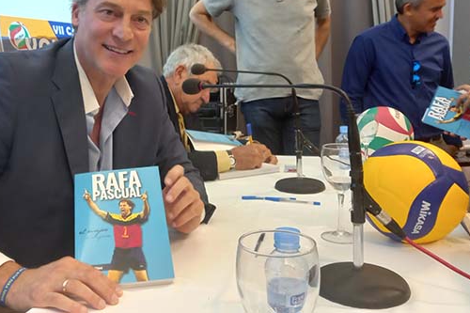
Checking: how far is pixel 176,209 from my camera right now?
Depth: 1.21 meters.
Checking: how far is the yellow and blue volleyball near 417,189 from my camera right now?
Depth: 1.14 meters.
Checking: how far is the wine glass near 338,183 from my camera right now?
Depth: 1.25 meters.
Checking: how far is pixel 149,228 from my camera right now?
Depth: 1.07 meters.
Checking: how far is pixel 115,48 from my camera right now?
Depth: 1.35 meters.
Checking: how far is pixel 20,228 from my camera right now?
Depth: 1.25 meters.
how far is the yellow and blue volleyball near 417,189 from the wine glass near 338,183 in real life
0.16 meters or so.
